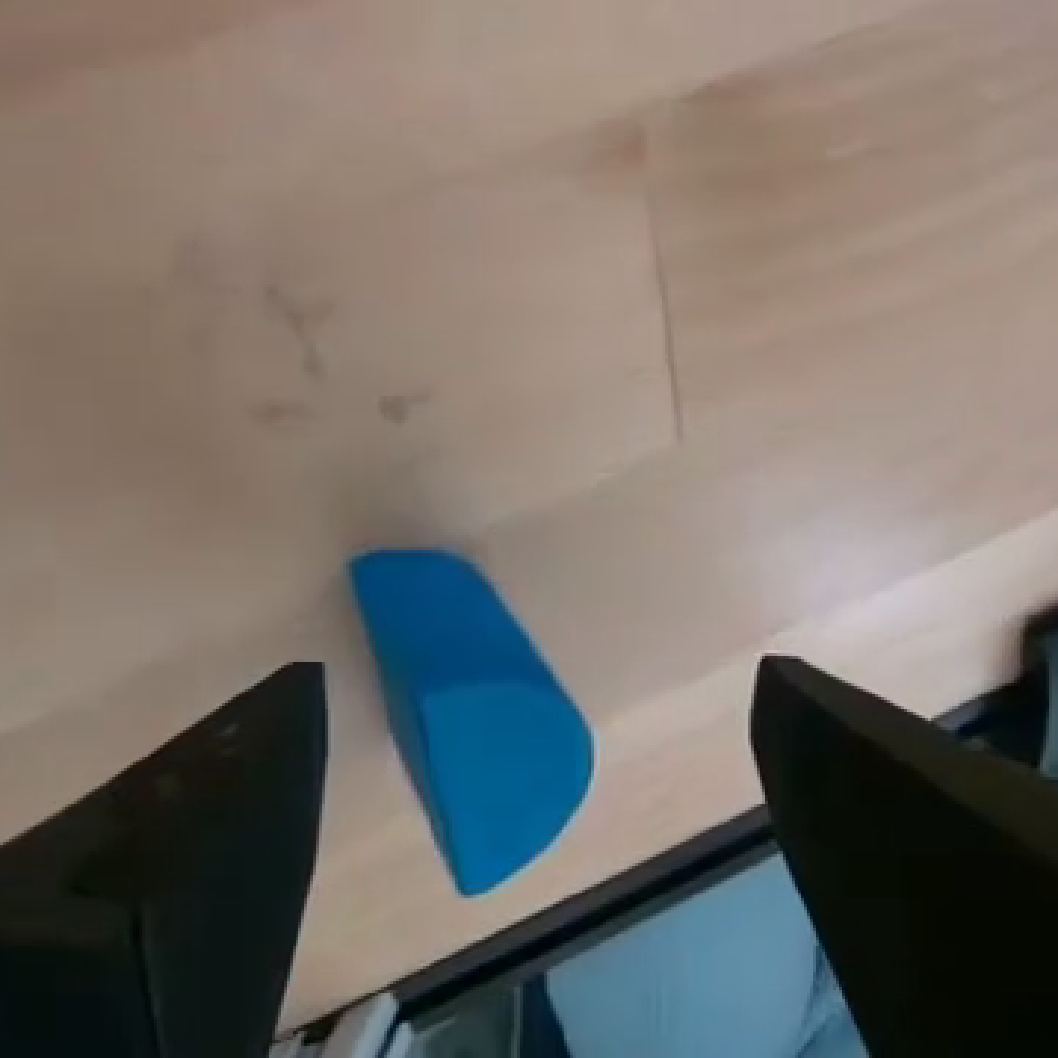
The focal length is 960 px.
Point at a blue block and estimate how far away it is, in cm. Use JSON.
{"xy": [474, 752], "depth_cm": 11.8}
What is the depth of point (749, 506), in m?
0.150
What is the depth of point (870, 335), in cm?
14.0
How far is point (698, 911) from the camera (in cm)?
20.5
